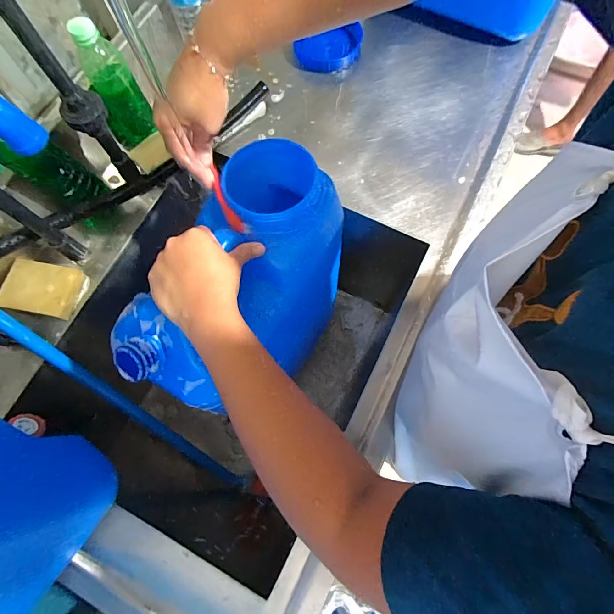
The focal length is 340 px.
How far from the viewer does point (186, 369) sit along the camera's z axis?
0.347 metres

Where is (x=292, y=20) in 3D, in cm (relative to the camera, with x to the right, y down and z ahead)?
(-1.3, -23.6, 28.8)

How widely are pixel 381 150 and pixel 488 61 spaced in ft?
0.922

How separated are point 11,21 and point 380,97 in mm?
506

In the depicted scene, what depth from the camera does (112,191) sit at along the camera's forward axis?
0.528 m

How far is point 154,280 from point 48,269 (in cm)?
29.5

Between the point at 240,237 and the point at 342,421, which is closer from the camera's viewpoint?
the point at 240,237

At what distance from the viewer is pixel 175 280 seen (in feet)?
1.010

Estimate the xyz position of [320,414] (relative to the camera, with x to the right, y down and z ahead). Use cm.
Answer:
(1.1, 9.2, 28.6)

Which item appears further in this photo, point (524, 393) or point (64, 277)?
point (64, 277)

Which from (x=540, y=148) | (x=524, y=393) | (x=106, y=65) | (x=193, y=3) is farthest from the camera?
(x=540, y=148)

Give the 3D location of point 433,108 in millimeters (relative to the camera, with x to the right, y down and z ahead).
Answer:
(220, -343, 603)

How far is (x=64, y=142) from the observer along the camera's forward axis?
541mm

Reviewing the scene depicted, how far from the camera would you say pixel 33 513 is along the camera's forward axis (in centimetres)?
37.7

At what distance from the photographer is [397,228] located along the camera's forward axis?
53.6 centimetres

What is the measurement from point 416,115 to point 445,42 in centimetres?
19.1

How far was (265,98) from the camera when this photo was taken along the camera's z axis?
61.2 cm

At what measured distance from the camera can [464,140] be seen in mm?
581

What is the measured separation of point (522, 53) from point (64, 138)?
795 millimetres

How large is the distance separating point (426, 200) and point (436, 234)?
0.205 ft

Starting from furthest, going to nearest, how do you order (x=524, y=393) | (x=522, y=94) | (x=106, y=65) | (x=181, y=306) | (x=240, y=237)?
1. (x=522, y=94)
2. (x=106, y=65)
3. (x=240, y=237)
4. (x=181, y=306)
5. (x=524, y=393)

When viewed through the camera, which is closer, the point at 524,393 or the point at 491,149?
the point at 524,393

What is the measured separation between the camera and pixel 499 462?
0.203m
